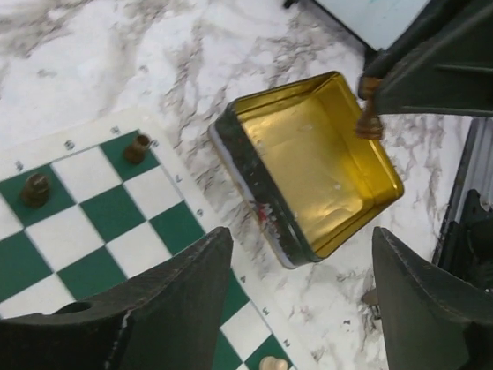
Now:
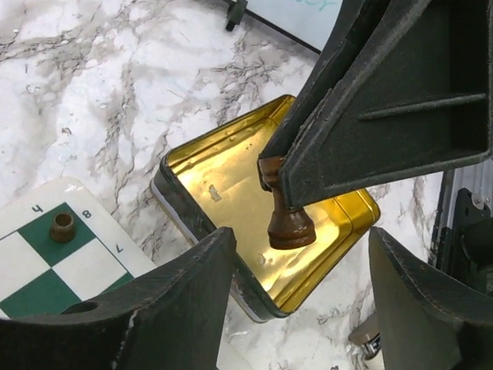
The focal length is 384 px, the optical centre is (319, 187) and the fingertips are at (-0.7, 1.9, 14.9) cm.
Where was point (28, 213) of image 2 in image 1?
[107, 132]
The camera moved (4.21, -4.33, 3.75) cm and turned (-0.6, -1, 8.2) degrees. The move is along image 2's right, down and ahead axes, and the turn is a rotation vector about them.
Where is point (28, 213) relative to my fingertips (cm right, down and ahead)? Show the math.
Match in image 1: (107, 132)
Lens distortion: small
Without the rotation = (107, 132) rotated by (0.6, 1, -8.2) degrees = (110, 159)
Parallax in x = 110 − 28 = 82 px
Pixels from centre = 110 − 319 = -209 px
Depth = (focal length × move right − pixels from centre × move ahead) / parallax = (384 × 4.21 − (-209) × 3.75) / 82 = (1616.64 − (-783.75)) / 82 = 2400.39 / 82 = 29.3 cm
Right of the camera ≈ -22.5 cm
Down from the camera ≈ 2.0 cm
From the fingertips = (right, down, depth) − fingertips = (-22.5, 2.0, 29.3) − (-0.7, 1.9, 14.9) = (-21.8, 0.1, 14.4) cm
Between the fingers? no
